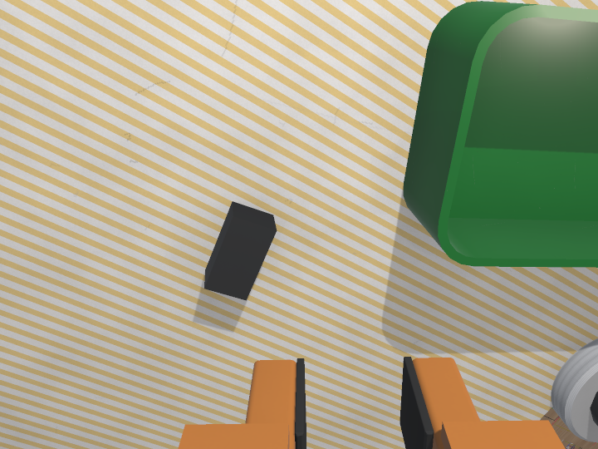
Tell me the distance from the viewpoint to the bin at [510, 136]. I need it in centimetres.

29 cm

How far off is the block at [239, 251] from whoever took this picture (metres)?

0.28 m

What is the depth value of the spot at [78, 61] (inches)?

10 in

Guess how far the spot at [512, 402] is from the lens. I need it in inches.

15 in

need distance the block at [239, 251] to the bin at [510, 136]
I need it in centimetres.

16 cm

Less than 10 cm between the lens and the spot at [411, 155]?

No

